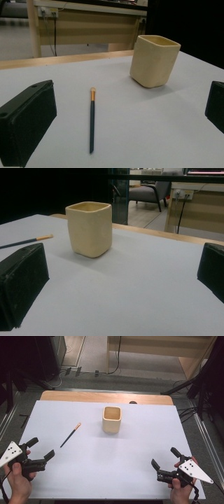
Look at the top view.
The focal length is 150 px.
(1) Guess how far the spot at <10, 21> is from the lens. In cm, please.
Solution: 353.2 centimeters
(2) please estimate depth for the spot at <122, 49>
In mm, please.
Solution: 2279 millimeters
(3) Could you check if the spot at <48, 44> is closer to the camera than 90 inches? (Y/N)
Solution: Y
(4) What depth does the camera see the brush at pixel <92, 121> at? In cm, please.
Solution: 25.4 centimeters
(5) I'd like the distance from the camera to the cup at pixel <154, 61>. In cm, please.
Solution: 33.2 centimeters
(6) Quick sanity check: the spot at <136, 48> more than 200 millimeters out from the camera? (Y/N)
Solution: Y
